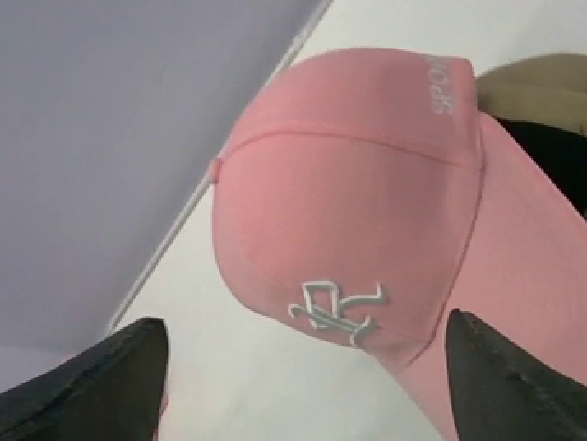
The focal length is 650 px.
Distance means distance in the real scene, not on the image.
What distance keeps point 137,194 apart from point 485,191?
0.644m

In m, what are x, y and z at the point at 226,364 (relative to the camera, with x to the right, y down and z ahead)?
(-0.069, 0.149, 0.672)

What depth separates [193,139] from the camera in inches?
32.86

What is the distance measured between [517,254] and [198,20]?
0.531 meters

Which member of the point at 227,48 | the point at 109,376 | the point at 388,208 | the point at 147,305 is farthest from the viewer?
the point at 147,305

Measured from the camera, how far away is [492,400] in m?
0.102

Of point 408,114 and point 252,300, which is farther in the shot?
point 252,300

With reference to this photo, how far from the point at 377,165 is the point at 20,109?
1.826 feet

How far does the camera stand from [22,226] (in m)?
0.853

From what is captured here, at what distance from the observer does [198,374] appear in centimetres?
71.3

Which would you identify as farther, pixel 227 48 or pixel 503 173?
pixel 227 48

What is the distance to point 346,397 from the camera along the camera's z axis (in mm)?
517

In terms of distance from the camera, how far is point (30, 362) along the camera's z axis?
3.233 feet

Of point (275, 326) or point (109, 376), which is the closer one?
point (109, 376)

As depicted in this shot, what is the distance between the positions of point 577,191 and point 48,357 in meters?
0.904

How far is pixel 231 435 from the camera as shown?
0.633 m

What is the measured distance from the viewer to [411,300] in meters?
0.304

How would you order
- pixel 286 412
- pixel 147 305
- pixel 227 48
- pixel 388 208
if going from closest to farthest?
1. pixel 388 208
2. pixel 286 412
3. pixel 227 48
4. pixel 147 305

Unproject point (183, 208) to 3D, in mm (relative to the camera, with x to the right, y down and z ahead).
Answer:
(-145, -15, 870)

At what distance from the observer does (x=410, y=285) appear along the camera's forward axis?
303 mm

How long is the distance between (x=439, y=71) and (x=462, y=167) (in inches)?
2.24

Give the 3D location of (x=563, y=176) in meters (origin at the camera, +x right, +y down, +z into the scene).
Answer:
(0.129, -0.021, 0.306)

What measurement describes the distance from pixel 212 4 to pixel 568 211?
529 millimetres
